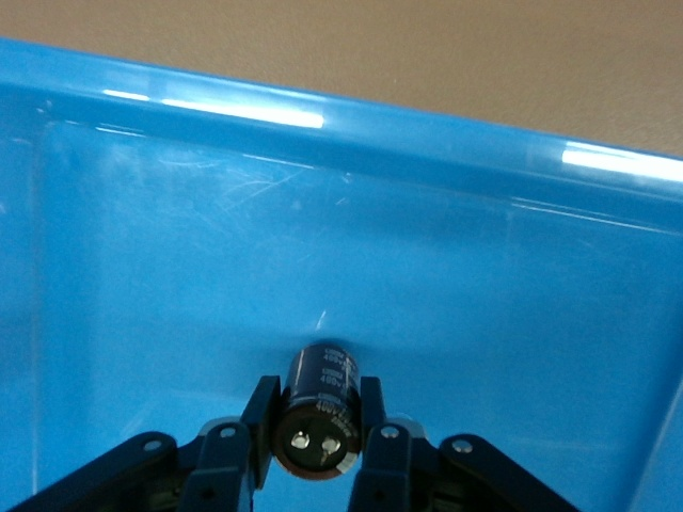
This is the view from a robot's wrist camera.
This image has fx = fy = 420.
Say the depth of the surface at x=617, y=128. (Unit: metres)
0.161 m.
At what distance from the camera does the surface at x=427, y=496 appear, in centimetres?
10.7 cm.
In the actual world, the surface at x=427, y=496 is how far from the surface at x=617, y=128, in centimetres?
15.2 cm.
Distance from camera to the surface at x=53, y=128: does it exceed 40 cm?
No.
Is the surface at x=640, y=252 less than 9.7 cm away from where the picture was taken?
No.
